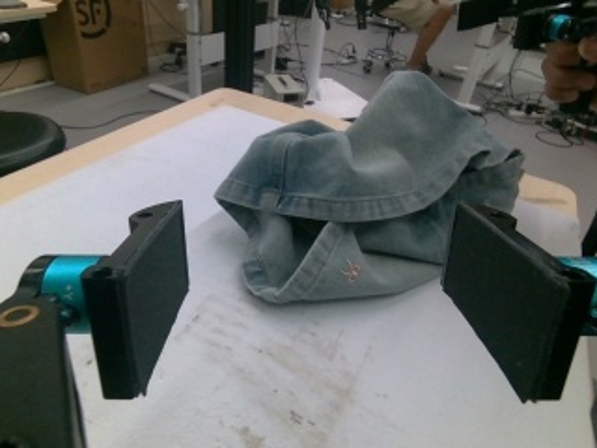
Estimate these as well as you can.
Q: Please tell me the depth of pixel x=497, y=224 as seen from the camera.
A: approximately 93 mm
Q: Going by depth from the camera, is pixel x=0, y=53 the nearer one relative to the garment at x=370, y=187? Answer yes or no.
A: no
Q: Which object has the greater depth, pixel x=239, y=195 or pixel x=194, y=56?
A: pixel x=194, y=56
Q: is pixel x=193, y=215 further away than 300 mm from cam
Answer yes or no.
A: yes
Q: Which of the two, pixel x=351, y=73 or pixel x=146, y=295, is further from the camera?
A: pixel x=351, y=73
